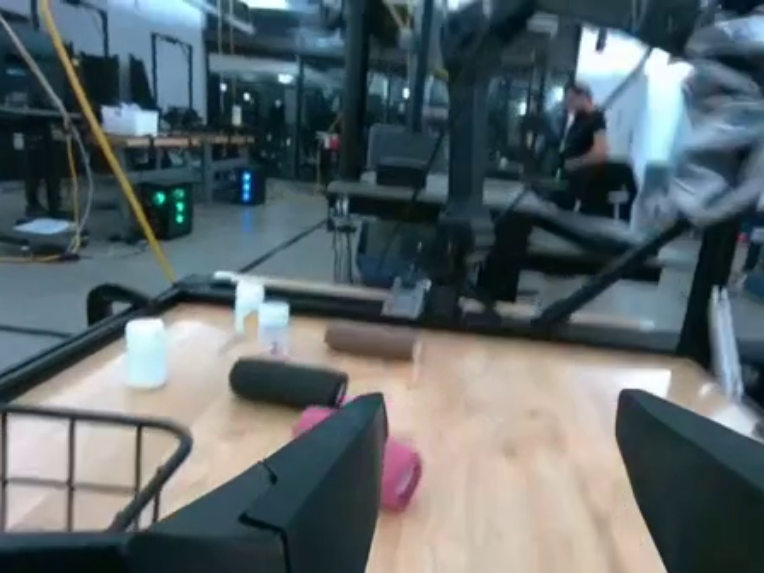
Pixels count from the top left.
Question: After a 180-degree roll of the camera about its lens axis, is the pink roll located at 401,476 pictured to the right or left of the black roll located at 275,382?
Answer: left

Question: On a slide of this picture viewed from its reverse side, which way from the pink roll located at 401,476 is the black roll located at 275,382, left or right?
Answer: right

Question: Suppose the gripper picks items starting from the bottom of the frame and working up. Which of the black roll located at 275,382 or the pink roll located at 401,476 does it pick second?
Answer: the black roll

